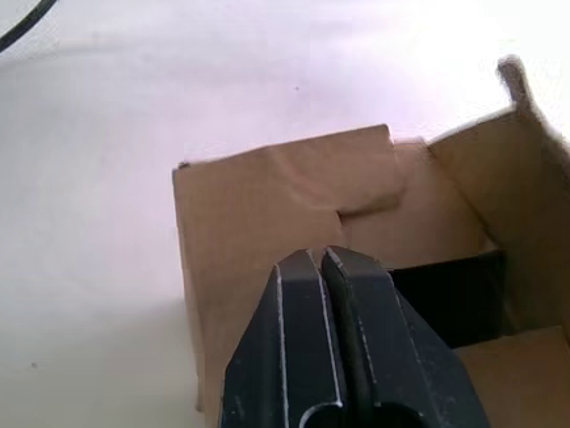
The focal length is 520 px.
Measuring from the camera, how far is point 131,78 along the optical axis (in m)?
0.228

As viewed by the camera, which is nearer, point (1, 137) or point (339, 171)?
point (339, 171)

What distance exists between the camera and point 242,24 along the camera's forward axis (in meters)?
0.256

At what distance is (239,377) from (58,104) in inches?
7.42

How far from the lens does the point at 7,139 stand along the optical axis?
0.662 feet

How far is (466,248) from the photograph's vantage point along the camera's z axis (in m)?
0.113

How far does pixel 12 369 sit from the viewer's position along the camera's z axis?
0.478 feet

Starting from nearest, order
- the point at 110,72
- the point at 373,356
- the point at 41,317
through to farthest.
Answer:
the point at 373,356 < the point at 41,317 < the point at 110,72

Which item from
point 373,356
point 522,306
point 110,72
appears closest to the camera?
point 373,356

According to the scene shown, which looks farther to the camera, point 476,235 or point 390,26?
point 390,26

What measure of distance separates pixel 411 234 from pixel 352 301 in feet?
0.150

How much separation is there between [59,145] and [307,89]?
10.7cm

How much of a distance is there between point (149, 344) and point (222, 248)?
56 mm

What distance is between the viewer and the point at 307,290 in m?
0.080

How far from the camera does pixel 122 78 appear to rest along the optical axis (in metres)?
0.228

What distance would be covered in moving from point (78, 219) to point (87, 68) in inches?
3.32

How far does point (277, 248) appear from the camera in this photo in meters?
0.114

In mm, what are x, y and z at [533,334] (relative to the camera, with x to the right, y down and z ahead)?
(47, 23, 96)

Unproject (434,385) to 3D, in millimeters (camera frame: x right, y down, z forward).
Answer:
(18, 21, 62)

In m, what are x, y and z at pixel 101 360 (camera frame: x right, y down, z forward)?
(-0.055, 0.044, 0.149)

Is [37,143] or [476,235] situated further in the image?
[37,143]

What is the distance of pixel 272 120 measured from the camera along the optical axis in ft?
0.716

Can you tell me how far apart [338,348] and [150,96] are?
0.182m
